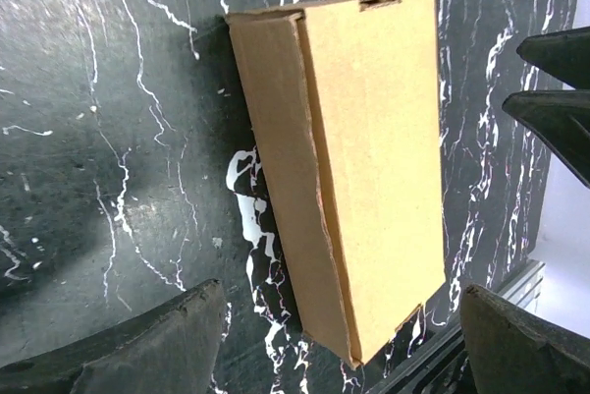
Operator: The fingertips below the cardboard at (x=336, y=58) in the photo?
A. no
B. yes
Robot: B. yes
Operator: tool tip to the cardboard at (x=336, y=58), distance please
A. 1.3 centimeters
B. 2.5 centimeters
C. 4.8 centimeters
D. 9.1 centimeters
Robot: D. 9.1 centimeters
